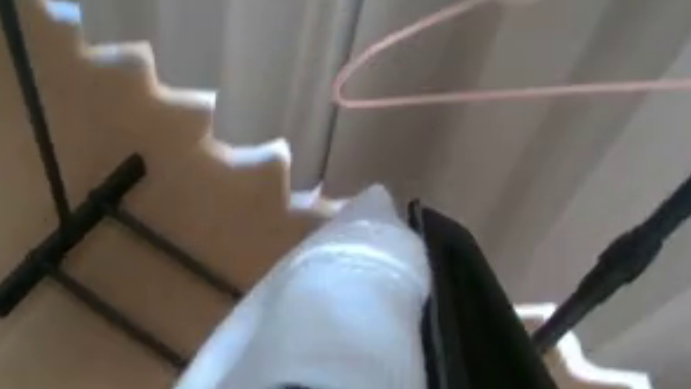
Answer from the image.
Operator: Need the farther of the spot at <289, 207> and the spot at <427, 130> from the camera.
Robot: spot at <289, 207>
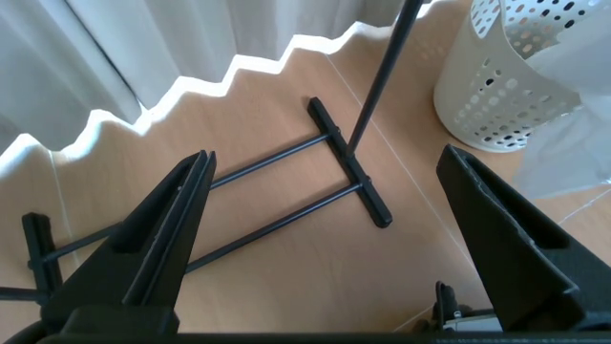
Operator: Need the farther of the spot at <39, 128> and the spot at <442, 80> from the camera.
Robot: spot at <442, 80>
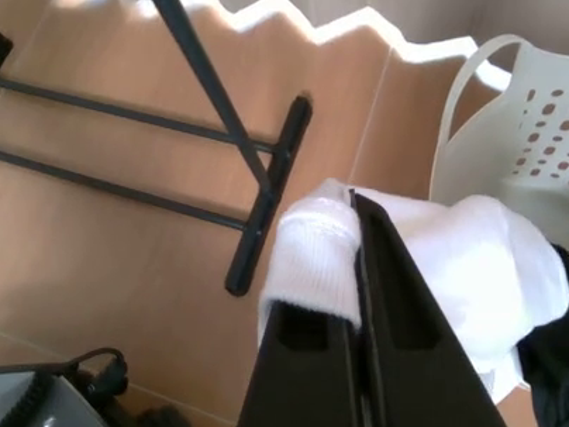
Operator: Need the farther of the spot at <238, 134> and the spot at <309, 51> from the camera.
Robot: spot at <309, 51>
